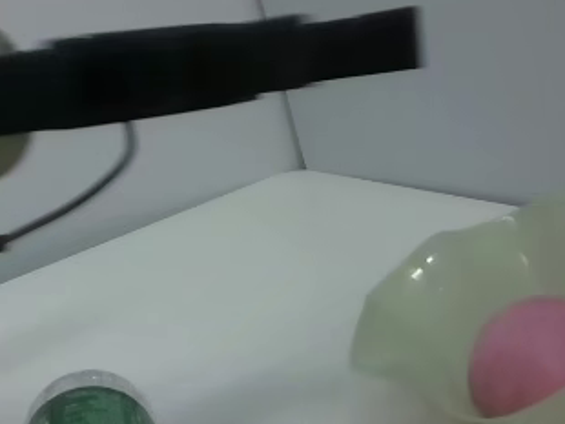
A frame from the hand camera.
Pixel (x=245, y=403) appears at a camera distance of 54.7 centimetres.
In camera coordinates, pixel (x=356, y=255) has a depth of 71.1 centimetres.
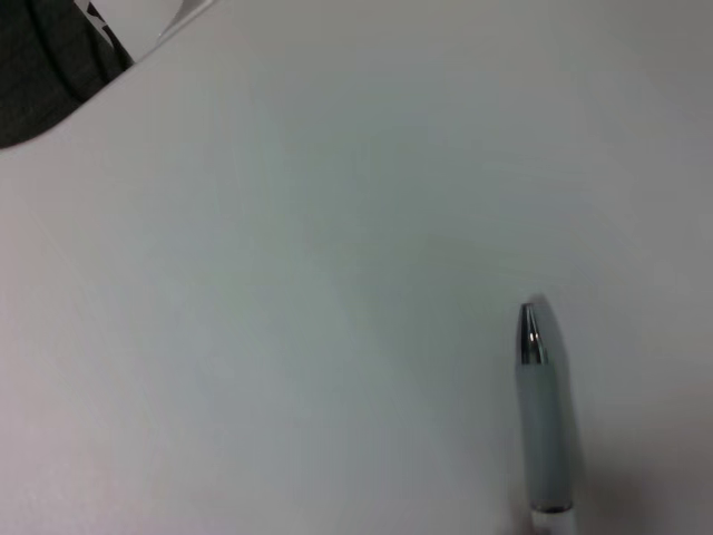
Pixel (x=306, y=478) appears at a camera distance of 19.6 centimetres.
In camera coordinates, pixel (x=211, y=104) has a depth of 19.7 centimetres.
